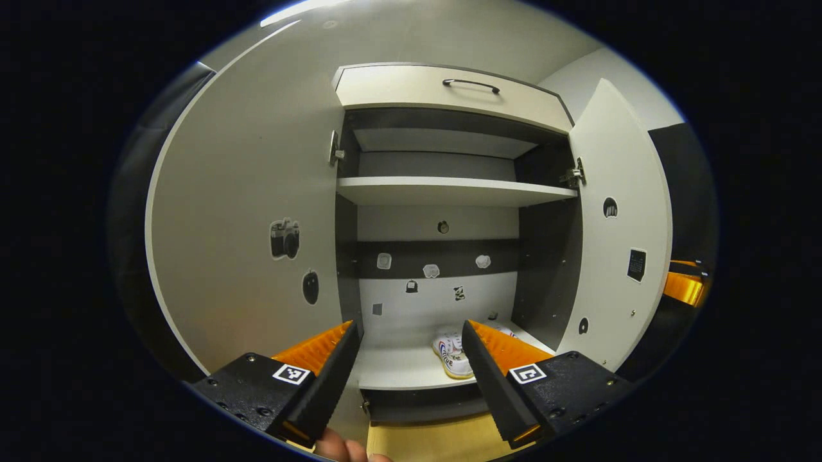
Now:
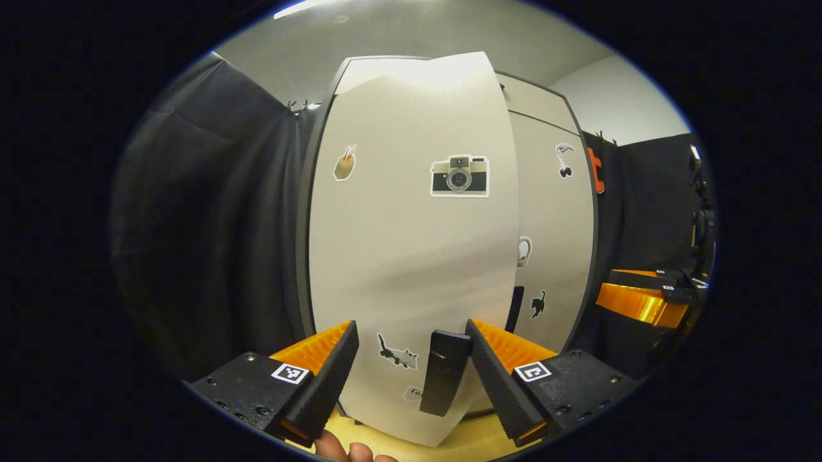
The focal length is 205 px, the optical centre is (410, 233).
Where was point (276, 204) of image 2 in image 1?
hidden
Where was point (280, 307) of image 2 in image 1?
hidden
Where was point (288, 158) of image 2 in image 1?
hidden
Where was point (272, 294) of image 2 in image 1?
hidden
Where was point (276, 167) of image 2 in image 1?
hidden
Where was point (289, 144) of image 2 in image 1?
hidden
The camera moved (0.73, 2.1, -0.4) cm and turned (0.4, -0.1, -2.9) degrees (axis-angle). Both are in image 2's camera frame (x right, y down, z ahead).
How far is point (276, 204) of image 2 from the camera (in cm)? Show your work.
Same point in image 1: hidden, so can't triangulate
Estimated depth ≈ 67.8 cm
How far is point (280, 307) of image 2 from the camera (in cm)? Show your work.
Same point in image 1: hidden, so can't triangulate
Estimated depth ≈ 66.6 cm
